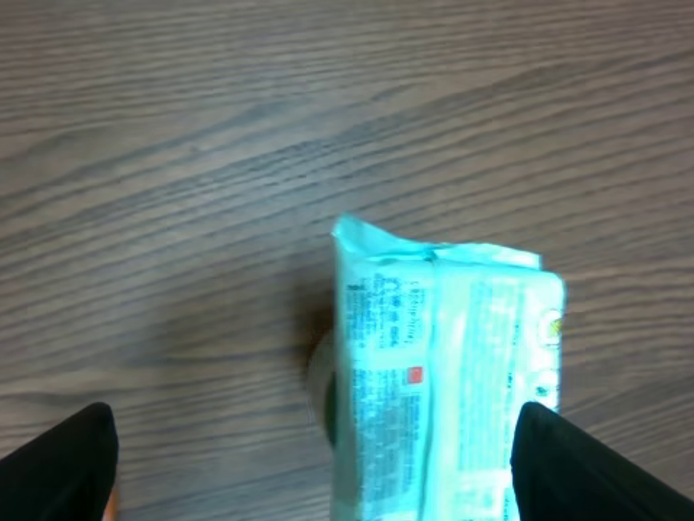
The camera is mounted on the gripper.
how far ahead along the gripper direction is the packet 5.0 cm
hmm, the packet... left of my hand or right? Right
